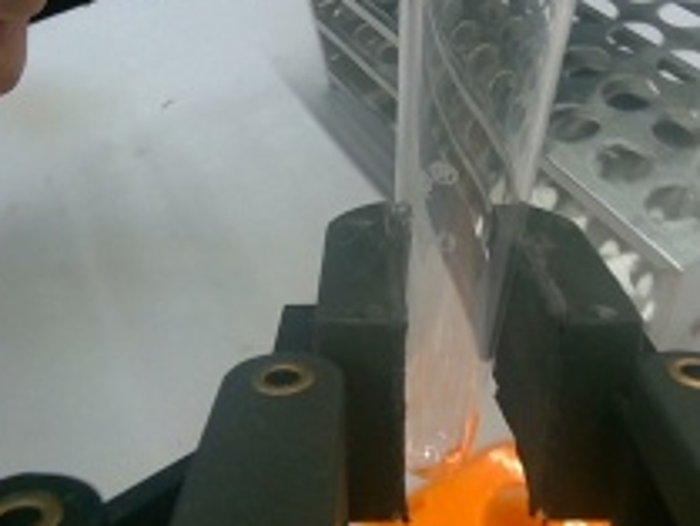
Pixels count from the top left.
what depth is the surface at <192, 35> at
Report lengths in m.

Somewhere near 0.449 meters.

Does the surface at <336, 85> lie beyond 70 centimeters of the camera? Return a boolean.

False

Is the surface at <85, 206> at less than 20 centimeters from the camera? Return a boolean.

False

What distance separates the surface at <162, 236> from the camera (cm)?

33.2 centimeters.

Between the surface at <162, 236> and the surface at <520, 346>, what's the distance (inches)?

Around 10.5 inches, point to point.

